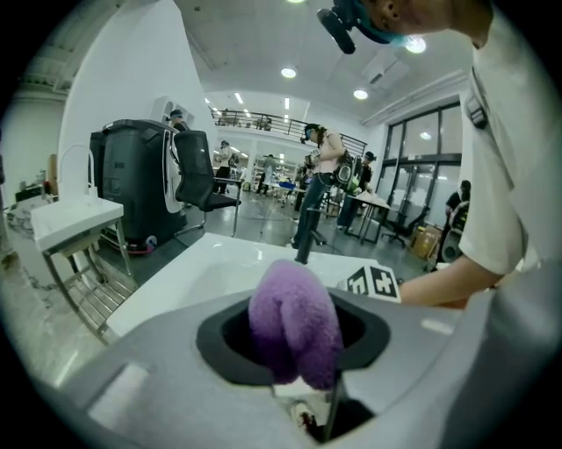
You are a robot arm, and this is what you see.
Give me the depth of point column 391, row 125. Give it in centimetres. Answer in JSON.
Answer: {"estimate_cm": 373.8}
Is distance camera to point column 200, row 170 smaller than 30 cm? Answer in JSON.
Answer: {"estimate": false}
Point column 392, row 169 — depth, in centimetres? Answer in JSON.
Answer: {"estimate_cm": 398.9}
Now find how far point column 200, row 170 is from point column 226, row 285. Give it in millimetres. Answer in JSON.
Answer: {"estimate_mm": 939}
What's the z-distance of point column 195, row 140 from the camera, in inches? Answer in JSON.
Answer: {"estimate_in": 28.9}
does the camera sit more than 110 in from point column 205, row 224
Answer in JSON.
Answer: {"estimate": false}
